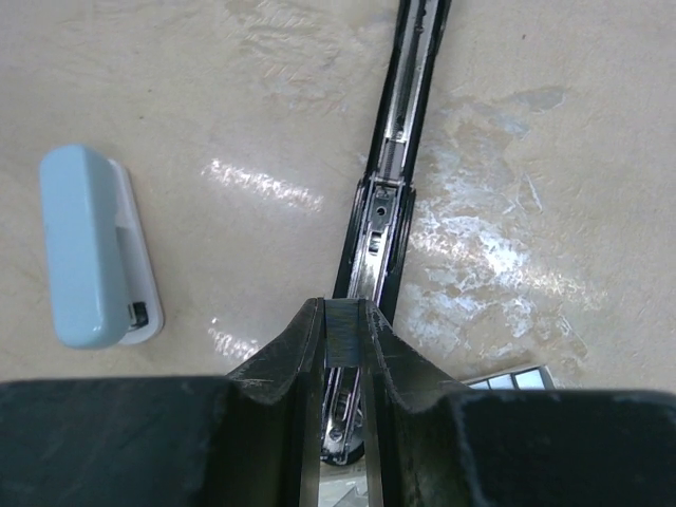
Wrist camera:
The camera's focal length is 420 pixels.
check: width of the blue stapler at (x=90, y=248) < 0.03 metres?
No
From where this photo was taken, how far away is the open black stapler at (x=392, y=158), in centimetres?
20.9 centimetres
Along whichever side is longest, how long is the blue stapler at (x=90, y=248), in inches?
4.0 inches
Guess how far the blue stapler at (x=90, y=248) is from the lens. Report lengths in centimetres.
19.3 centimetres
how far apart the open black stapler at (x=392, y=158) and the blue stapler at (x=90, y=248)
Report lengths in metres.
0.151 metres
